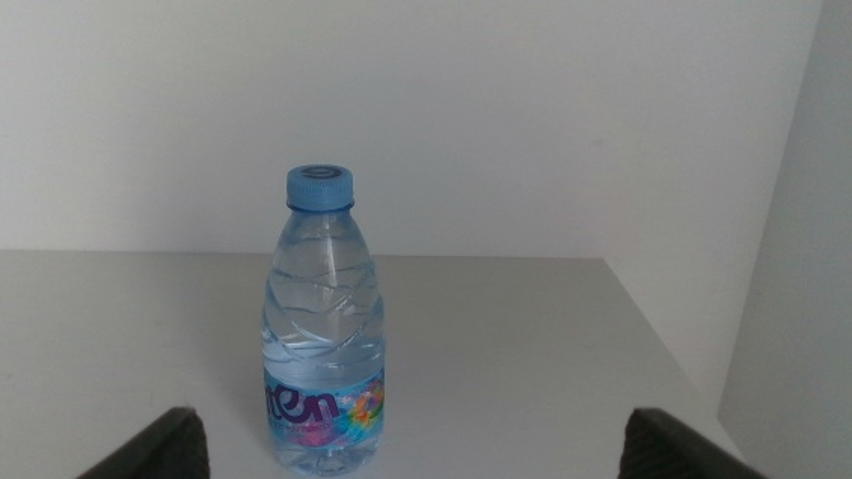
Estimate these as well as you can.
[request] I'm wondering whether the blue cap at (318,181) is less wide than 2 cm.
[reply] No.
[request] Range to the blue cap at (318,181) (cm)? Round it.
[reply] About 32 cm.
